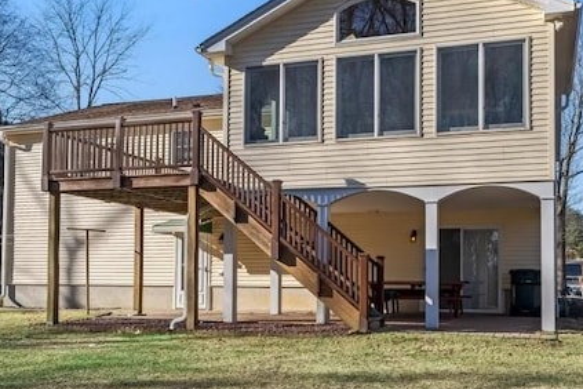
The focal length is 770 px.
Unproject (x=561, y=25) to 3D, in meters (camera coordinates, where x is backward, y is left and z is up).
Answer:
(-11.99, -4.24, 2.65)

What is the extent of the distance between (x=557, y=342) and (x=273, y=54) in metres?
6.80

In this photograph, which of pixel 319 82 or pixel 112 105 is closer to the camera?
pixel 319 82

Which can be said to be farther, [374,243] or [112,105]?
[112,105]

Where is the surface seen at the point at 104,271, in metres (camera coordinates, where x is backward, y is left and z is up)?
(-18.38, 4.43, -1.80)

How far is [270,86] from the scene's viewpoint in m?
13.9

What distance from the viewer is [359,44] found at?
13250 millimetres

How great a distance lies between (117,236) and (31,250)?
2518mm

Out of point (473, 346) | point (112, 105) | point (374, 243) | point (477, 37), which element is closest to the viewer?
point (473, 346)

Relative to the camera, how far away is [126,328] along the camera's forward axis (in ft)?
41.5

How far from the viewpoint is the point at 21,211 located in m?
19.3

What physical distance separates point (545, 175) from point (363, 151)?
9.80ft

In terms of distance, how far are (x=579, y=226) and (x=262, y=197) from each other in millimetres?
43154

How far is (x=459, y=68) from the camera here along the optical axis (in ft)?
41.3

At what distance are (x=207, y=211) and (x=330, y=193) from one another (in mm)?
2922

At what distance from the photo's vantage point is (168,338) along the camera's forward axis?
37.4 ft

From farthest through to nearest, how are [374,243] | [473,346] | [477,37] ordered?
[374,243]
[477,37]
[473,346]

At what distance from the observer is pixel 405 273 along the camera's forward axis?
16.0 m

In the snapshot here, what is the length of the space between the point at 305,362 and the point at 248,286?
287 inches

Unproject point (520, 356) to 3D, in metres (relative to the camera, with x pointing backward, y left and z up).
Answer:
(-9.59, -2.82, -1.99)

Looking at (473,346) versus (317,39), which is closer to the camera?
(473,346)

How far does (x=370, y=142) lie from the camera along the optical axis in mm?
13089

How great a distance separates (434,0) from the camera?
42.0 feet
